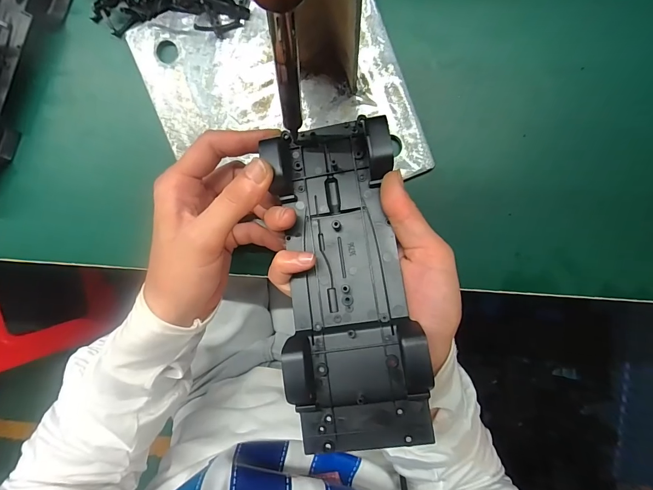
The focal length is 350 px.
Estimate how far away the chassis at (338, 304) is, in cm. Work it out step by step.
Opposite edges: (314, 128), (372, 449)
Real size ~ 19.0 cm
Size in the image = sqrt((372 - 314)**2 + (449 - 128)**2) = 326 px
Distance = focal length * real size / size in the image = 350 * 19.0 / 326 = 20.4 cm
